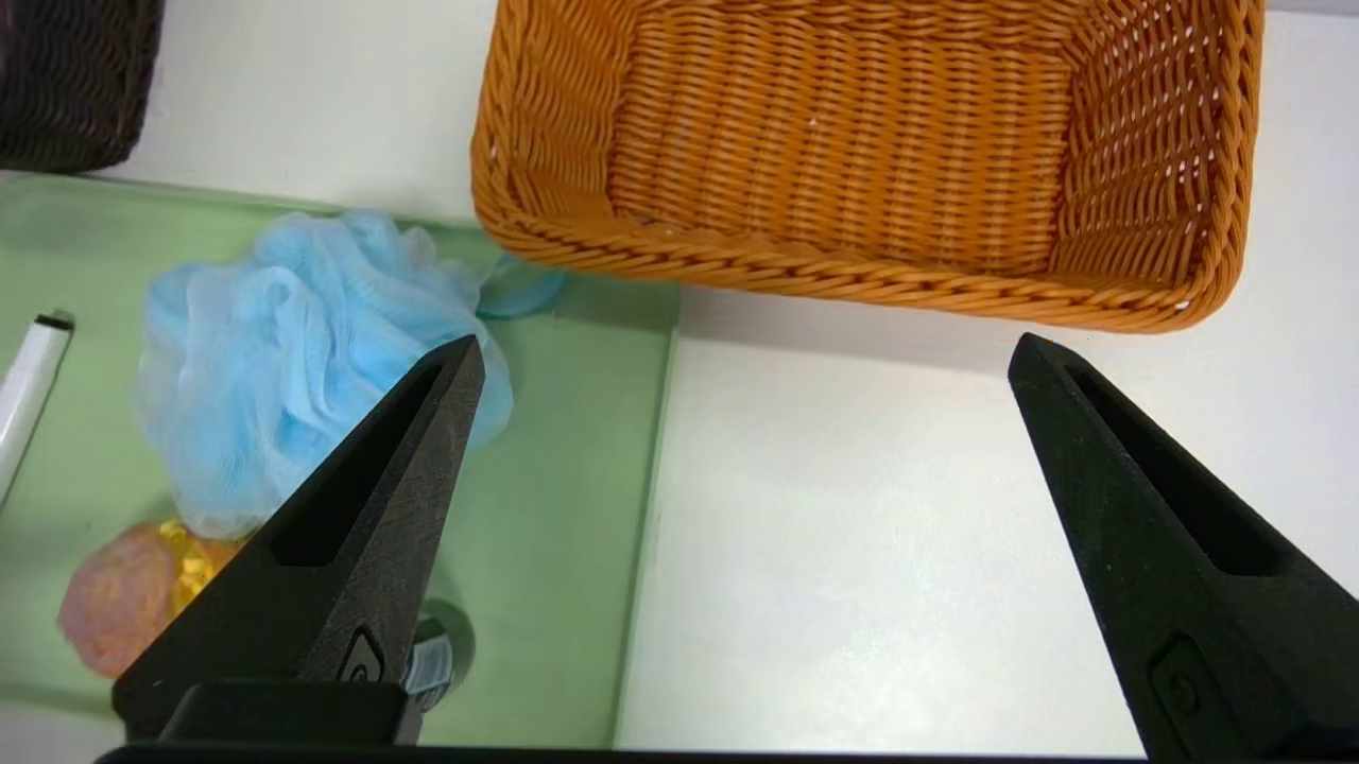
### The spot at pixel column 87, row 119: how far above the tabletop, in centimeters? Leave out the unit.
3.7

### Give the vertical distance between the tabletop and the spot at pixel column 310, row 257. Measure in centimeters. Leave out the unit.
10.1

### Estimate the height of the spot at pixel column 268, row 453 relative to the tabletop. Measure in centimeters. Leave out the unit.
10.7

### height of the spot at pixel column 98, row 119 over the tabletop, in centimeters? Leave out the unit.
3.1

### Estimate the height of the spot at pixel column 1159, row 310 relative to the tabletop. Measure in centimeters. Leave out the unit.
9.0

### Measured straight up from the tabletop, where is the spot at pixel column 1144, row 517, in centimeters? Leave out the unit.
26.0

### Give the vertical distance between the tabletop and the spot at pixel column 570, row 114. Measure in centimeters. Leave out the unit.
4.6

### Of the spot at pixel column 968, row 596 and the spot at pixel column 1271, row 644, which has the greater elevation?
spot at pixel column 1271, row 644

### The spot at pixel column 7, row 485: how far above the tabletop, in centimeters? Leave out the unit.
0.0

